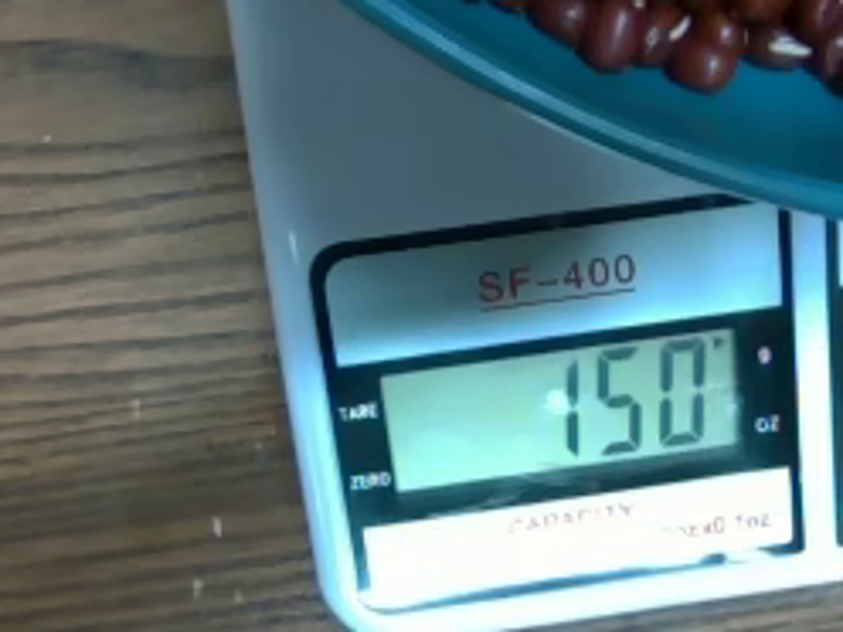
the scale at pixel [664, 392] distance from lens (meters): 0.163
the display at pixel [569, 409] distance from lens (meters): 0.162
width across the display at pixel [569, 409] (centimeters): 1.8
